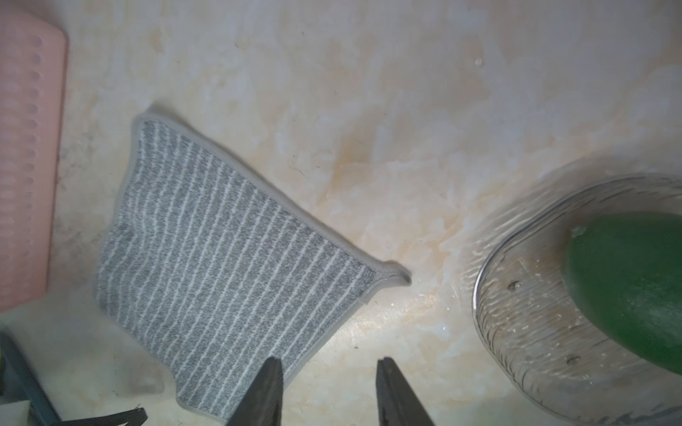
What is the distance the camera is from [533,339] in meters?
0.173

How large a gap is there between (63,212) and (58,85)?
0.130 m

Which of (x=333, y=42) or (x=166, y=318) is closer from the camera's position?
(x=333, y=42)

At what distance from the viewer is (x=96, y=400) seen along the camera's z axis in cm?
33.2

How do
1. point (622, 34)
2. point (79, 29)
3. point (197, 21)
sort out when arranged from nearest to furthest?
point (622, 34) → point (197, 21) → point (79, 29)

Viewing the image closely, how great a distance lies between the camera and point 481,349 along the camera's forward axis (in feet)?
0.608

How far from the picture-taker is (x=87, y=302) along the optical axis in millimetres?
299

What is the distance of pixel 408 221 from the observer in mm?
183

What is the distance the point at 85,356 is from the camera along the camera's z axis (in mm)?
319

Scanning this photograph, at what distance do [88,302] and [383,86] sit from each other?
0.413 metres

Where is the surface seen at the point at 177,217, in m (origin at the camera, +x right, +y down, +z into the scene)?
(-0.158, -0.003, 0.236)

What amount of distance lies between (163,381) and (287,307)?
0.673 feet

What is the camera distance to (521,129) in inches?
6.05

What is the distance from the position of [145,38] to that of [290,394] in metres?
0.340

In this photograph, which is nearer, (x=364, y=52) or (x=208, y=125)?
(x=364, y=52)

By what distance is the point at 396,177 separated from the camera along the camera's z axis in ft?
0.588

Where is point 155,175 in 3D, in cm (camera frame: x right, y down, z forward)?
(-18.0, -4.3, 23.6)
